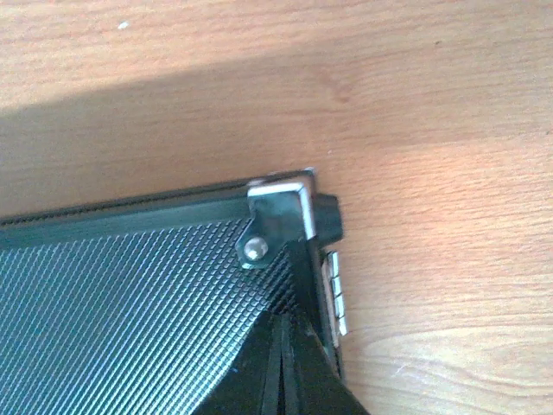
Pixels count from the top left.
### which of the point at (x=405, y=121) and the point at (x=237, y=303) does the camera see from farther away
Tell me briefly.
The point at (x=405, y=121).

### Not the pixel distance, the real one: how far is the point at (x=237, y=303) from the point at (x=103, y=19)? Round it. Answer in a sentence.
I'd say 14 cm.

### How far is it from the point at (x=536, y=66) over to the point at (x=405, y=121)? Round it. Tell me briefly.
Approximately 5 cm.

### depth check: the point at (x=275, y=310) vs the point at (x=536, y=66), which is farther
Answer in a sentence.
That's the point at (x=536, y=66).

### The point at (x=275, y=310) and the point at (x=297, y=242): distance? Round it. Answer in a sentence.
That's roughly 2 cm.

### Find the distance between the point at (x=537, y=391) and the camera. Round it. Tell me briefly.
Roughly 15 cm.

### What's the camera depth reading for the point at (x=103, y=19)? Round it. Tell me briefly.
15 cm or so.

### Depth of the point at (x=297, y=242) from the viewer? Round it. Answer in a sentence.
The point at (x=297, y=242) sits about 10 cm away.

